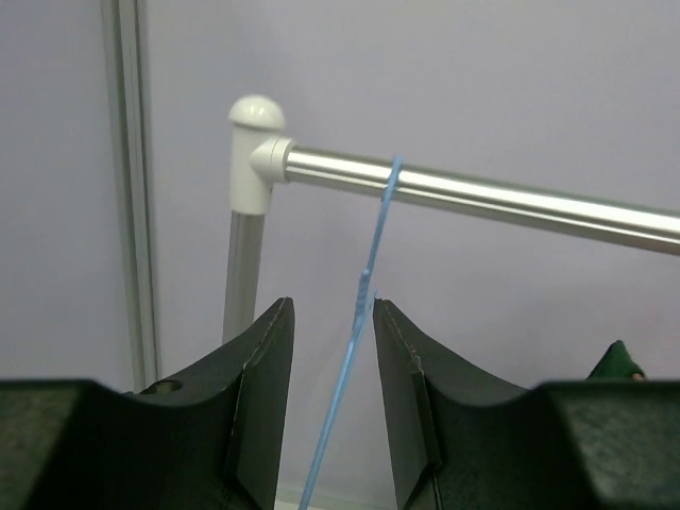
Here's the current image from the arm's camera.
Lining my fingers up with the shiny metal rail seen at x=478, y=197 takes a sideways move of 6.8 cm right.
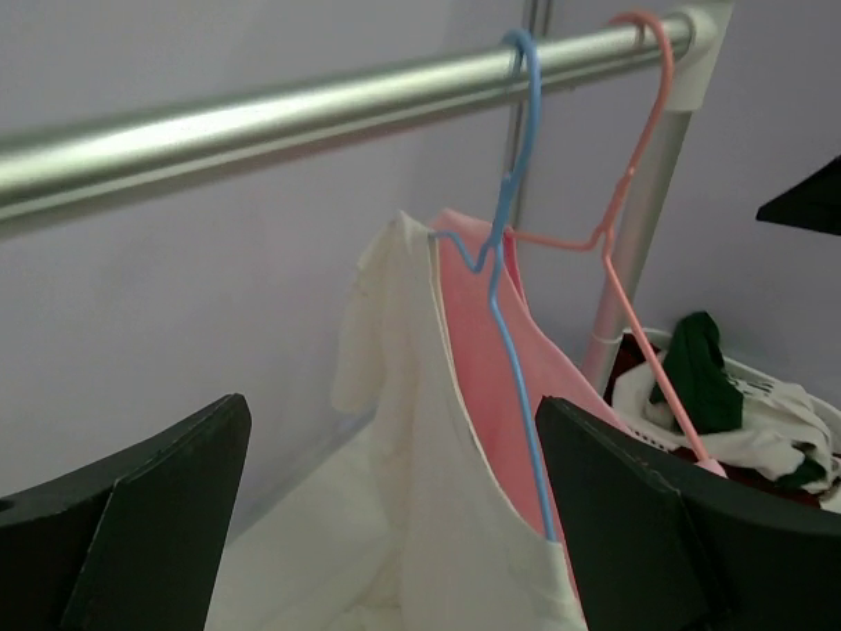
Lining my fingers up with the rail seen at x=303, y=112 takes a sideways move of 2.4 cm left.
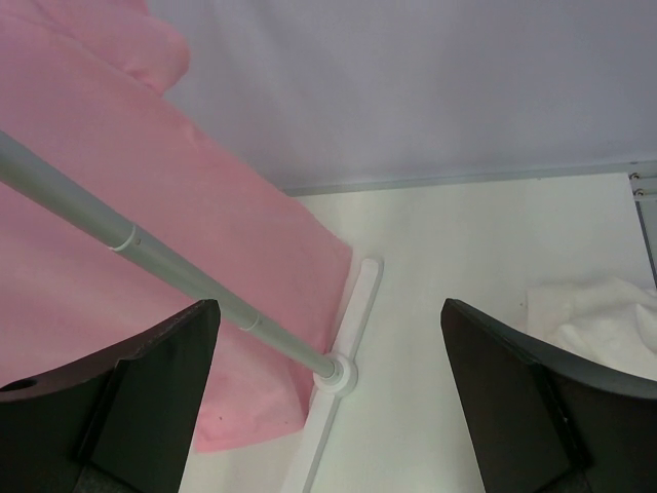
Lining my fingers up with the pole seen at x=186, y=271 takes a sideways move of 10.2 cm left.
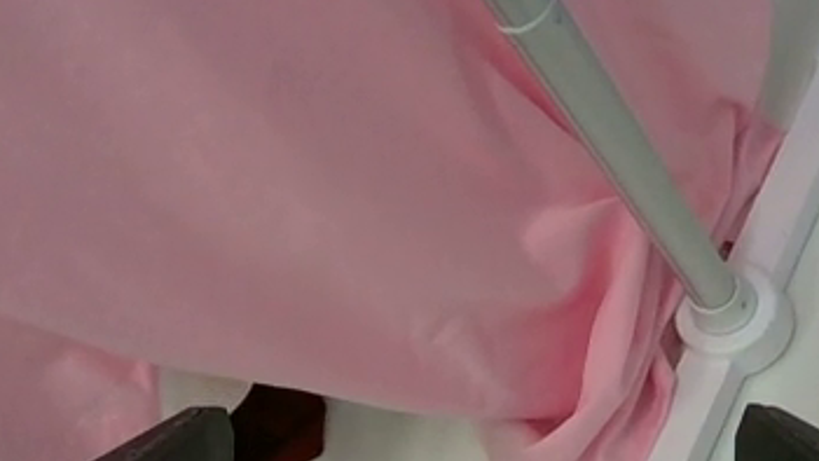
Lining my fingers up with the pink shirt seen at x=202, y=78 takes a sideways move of 9.5 cm left.
